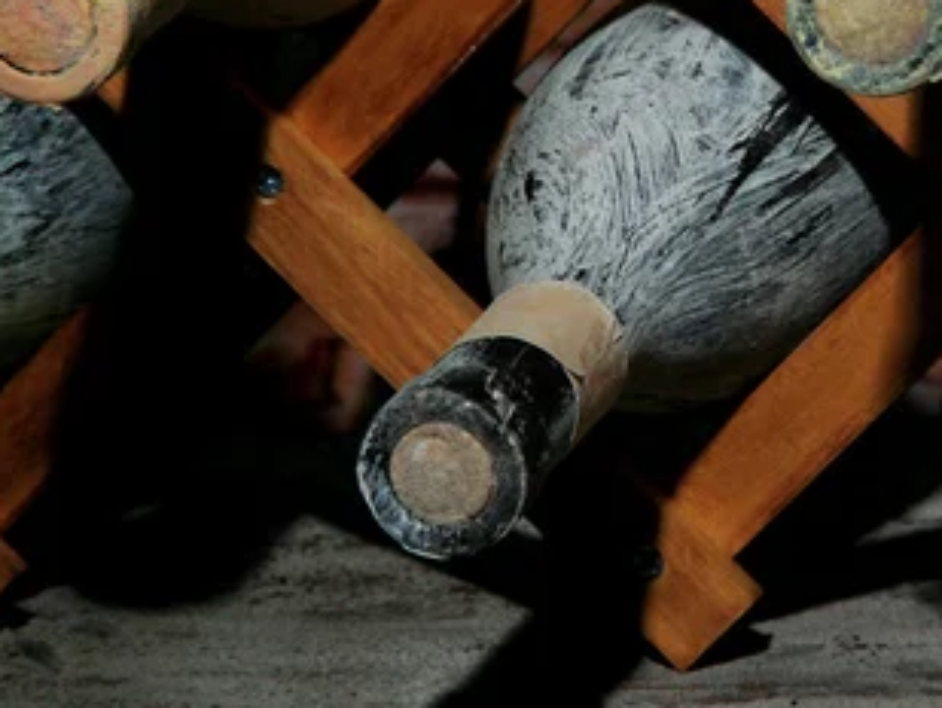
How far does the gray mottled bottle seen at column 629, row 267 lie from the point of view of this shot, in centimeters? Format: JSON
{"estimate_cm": 67.1}
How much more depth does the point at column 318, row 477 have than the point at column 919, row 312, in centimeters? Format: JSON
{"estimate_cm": 12.9}
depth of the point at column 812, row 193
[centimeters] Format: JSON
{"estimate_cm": 68.3}
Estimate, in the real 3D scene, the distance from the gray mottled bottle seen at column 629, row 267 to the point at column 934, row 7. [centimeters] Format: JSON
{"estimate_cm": 10.1}
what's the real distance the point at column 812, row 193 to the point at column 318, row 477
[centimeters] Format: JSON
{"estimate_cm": 16.9}
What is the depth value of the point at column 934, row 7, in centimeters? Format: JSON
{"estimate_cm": 59.3}
